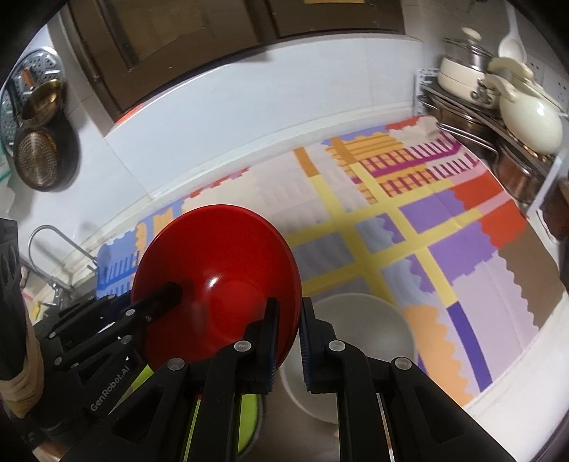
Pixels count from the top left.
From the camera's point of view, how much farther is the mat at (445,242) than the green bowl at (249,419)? 8.1cm more distance.
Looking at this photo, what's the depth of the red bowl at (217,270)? 15.2cm from the camera.
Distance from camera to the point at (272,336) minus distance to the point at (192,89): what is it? Depth difference is -21.0cm.
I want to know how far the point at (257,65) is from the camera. Maybe 29.5cm.
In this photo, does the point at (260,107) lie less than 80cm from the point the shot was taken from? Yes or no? yes
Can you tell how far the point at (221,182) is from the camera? Its depth is about 44.4cm.
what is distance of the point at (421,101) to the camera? It's 34.5cm away.
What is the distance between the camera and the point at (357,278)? It's about 27.6cm away.
